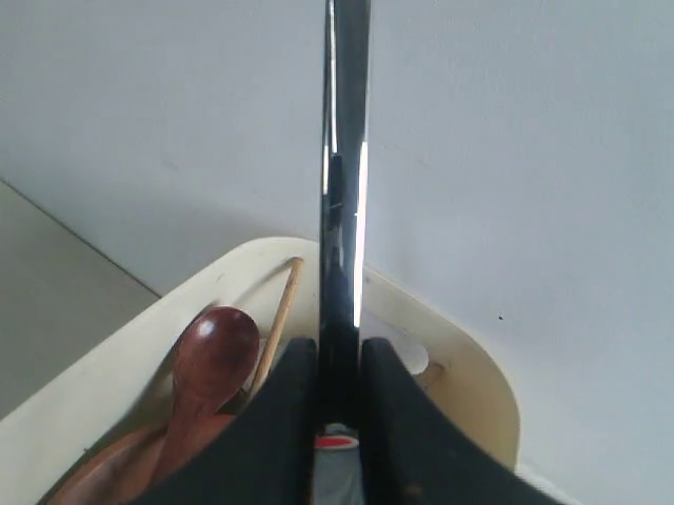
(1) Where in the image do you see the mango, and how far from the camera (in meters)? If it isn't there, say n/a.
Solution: n/a
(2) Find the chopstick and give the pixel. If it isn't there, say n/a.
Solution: 280,318
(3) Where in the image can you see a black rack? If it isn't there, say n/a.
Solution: n/a
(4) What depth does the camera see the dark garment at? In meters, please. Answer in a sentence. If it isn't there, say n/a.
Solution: n/a
